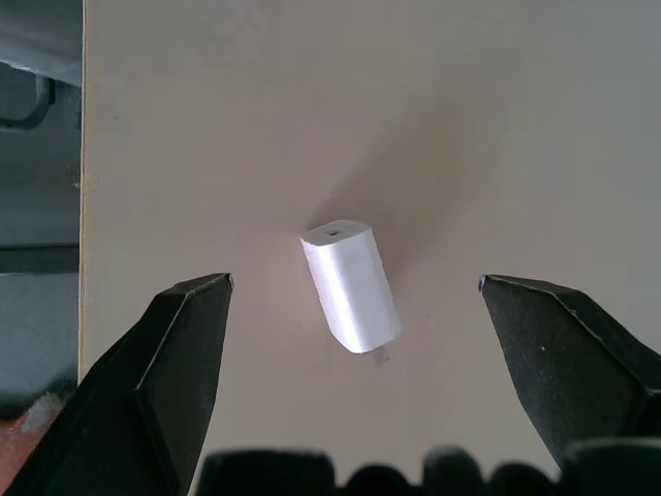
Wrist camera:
Of the two, the point at (x=91, y=157) and the point at (x=568, y=348), the one nearest the camera is the point at (x=568, y=348).
Out of the point at (x=622, y=349) and the point at (x=368, y=190), closest to the camera is the point at (x=622, y=349).
Between the point at (x=329, y=239) and the point at (x=285, y=246), the object deeper in the scene is the point at (x=285, y=246).
Going straight from the point at (x=91, y=157) to the point at (x=568, y=348) covers 17 cm.
The point at (x=569, y=367) has a depth from the camera of 7 cm.
